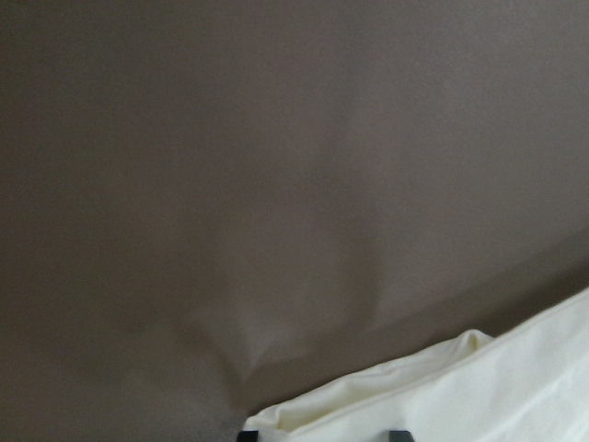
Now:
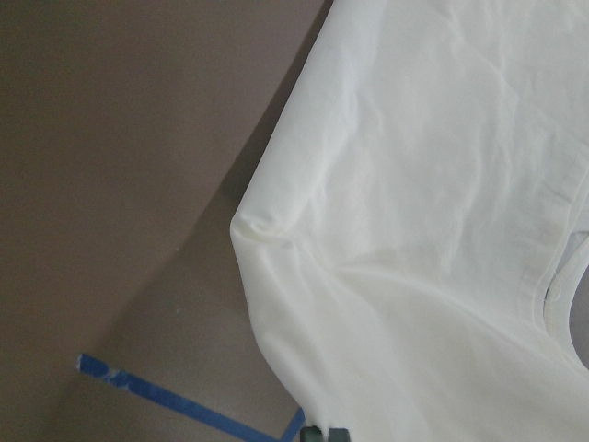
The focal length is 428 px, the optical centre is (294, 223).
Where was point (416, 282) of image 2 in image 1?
out of view
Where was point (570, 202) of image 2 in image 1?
out of view
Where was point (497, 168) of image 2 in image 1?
out of view
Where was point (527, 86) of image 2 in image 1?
out of view
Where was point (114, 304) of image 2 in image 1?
out of view
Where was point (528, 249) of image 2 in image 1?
out of view
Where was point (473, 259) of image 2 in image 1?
out of view
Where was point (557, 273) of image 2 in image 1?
out of view
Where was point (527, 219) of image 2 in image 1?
out of view
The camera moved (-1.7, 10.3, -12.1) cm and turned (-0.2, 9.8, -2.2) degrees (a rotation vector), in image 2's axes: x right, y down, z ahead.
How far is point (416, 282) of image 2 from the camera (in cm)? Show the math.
Match in image 1: out of view, so can't triangulate
Estimated depth ≈ 33.4 cm
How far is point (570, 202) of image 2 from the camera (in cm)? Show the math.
Match in image 1: out of view, so can't triangulate
Estimated depth ≈ 39.4 cm
